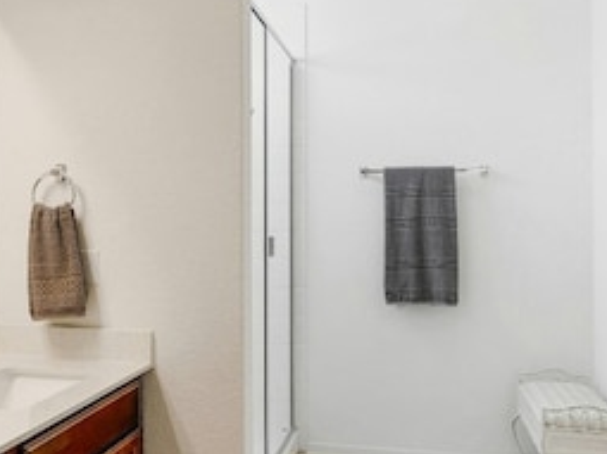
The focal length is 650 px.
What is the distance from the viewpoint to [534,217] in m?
3.42

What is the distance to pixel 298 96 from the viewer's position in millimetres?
3626

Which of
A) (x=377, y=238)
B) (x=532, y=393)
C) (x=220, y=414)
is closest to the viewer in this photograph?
(x=220, y=414)

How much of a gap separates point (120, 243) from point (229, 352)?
1.60ft

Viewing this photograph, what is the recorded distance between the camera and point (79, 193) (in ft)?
6.72

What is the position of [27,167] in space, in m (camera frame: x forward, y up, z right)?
(2.08, 0.19, -0.90)

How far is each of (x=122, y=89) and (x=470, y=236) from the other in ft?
6.80

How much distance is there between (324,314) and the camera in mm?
3552

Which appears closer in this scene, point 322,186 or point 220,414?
point 220,414

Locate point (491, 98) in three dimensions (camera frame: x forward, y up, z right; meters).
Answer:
(3.48, 0.63, 0.93)

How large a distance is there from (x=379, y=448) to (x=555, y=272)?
4.21 ft

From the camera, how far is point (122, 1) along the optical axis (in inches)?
80.9

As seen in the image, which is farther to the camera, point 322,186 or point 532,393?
point 322,186

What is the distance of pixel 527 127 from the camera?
3445 millimetres

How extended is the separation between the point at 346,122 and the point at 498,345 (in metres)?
1.41

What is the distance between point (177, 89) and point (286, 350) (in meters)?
1.73

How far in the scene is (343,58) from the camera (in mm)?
3589

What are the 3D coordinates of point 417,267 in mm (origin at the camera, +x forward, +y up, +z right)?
(3390, -220, 567)

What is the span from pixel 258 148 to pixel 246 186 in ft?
2.60

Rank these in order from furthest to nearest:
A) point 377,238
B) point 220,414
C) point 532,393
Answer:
point 377,238
point 532,393
point 220,414

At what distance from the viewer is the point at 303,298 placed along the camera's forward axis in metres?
3.57

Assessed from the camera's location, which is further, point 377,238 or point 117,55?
point 377,238

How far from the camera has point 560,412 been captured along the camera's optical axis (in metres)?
2.68
